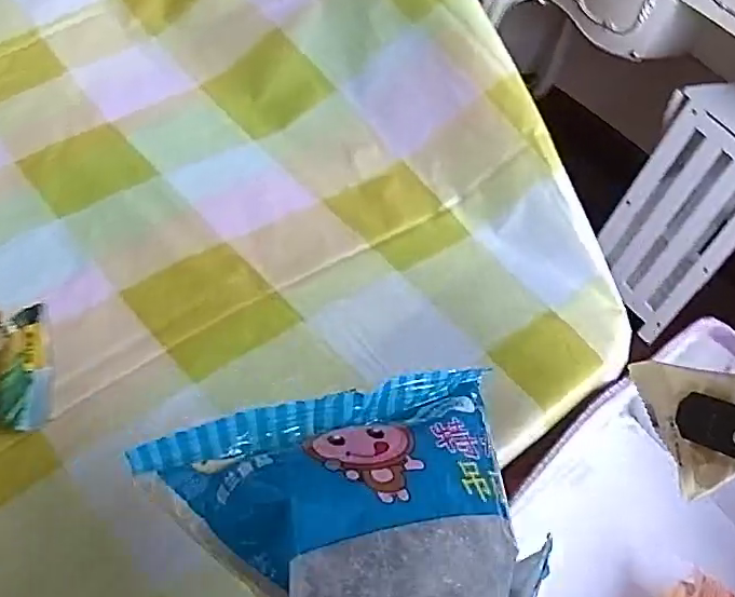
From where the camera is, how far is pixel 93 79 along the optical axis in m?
0.352

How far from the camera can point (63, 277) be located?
25.9 cm

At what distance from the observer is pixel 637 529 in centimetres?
41.7

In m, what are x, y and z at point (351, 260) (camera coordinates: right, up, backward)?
(-0.007, 0.018, -0.309)

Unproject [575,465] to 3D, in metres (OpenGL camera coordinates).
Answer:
(0.147, -0.114, -0.441)

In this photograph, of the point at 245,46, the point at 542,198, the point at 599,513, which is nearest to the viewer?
the point at 542,198

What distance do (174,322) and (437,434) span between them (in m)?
0.158

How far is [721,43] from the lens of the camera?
140.8cm

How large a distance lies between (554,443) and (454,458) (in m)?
0.214

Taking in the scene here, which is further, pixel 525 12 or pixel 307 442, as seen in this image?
pixel 525 12

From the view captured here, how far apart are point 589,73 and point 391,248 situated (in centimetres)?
175.7

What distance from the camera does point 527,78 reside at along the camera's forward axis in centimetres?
193.1

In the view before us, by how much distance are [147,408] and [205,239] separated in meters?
0.093

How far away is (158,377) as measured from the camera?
0.239 meters

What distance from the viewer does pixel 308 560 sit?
106 mm

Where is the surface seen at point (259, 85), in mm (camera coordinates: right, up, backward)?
(-62, 124, -368)

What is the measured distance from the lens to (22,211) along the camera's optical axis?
0.280m

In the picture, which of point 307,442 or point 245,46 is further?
point 245,46

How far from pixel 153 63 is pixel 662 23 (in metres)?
1.203

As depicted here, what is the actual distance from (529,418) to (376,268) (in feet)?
0.321

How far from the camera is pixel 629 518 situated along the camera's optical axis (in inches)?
16.62

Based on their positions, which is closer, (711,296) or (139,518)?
(139,518)

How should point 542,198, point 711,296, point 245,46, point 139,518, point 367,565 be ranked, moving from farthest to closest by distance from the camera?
point 711,296 → point 245,46 → point 542,198 → point 139,518 → point 367,565
